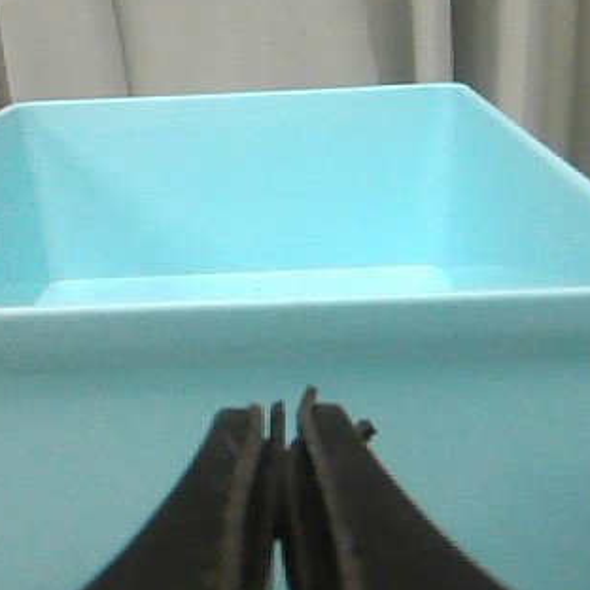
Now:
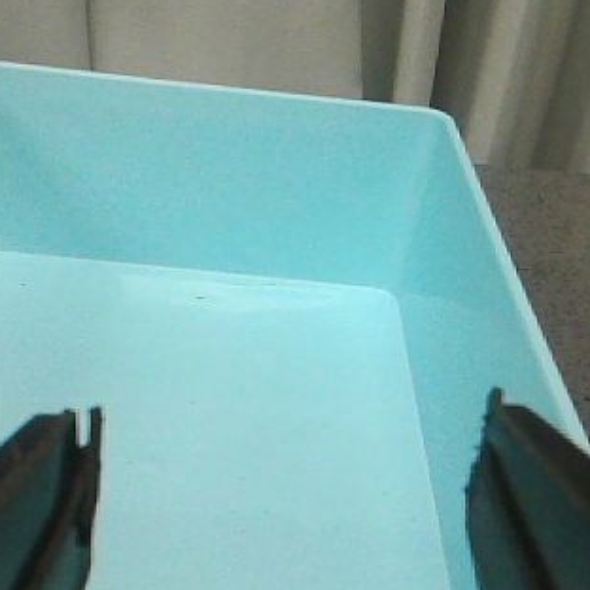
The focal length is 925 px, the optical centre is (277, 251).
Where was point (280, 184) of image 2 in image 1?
[318, 177]
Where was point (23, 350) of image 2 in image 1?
hidden
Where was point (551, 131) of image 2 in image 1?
[576, 149]
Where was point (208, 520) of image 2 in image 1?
hidden
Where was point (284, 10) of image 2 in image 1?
[305, 64]
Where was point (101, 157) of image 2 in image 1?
[151, 176]
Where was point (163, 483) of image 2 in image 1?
hidden
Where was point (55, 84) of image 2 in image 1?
[104, 113]
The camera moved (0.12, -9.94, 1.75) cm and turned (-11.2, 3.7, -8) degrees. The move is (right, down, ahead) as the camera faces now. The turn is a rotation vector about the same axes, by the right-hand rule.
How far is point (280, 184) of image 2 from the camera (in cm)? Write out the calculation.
In image 1: (318, 177)
Lens distortion: small
With the camera's turn undone = (318, 177) rotated by (11.2, -3.7, 8) degrees = (282, -7)
Shift in y = -7 − 184 = -191 px
Pixels from centre = -7 − 251 = -258 px
Depth = (focal length × move down − pixels from centre × move ahead) ÷ shift = (925 × (-9.94) − (-258) × 1.75) ÷ (-191) = (-9194.5 − (-451.5)) ÷ (-191) = -8743 ÷ (-191) = 45.8 cm
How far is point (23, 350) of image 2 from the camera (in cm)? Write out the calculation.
In image 1: hidden, so can't triangulate
Depth ≈ 41.1 cm
